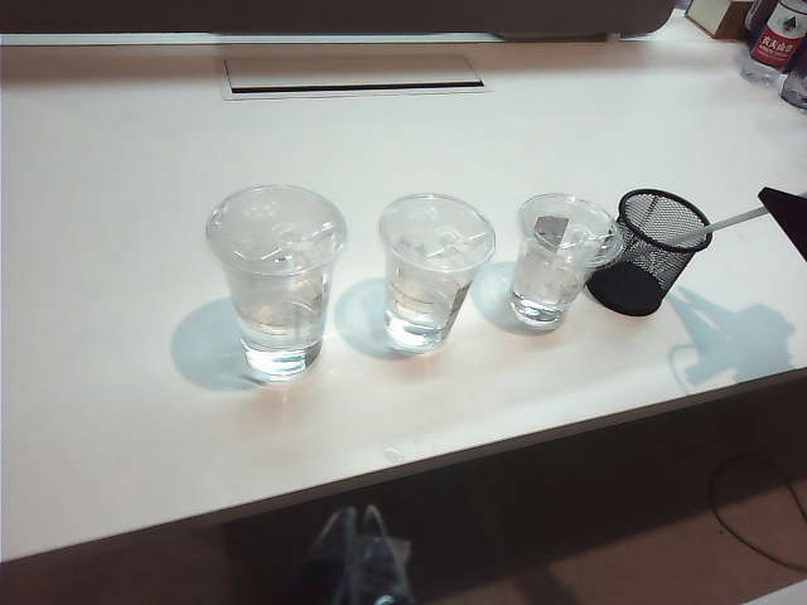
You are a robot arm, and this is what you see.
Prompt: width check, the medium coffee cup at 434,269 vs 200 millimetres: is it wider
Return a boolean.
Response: false

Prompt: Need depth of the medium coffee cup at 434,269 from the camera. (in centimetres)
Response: 43.7 centimetres

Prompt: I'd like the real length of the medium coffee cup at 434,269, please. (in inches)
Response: 5.3 inches

